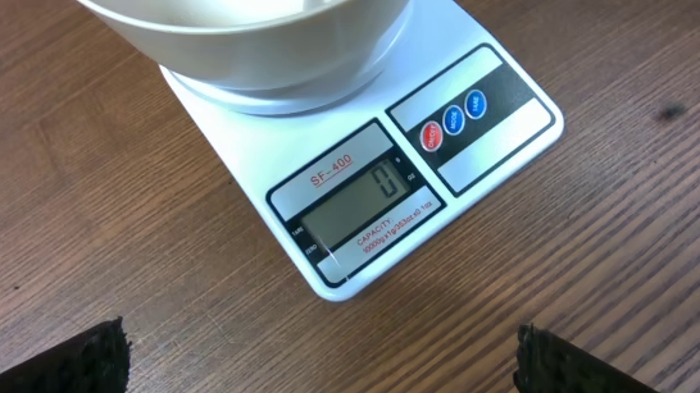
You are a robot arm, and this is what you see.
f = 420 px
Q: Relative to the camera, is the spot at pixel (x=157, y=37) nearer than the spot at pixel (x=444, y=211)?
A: Yes.
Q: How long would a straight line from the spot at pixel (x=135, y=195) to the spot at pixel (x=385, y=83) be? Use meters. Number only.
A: 0.148
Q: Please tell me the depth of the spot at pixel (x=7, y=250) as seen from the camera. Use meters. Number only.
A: 0.215
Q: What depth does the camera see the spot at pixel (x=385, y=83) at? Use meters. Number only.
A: 0.213
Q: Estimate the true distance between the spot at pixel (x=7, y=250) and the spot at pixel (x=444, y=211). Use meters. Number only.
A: 0.232
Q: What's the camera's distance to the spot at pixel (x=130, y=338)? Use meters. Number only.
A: 0.199
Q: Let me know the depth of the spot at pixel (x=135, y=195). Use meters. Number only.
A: 0.224
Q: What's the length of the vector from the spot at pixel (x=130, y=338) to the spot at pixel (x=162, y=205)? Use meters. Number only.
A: 0.069
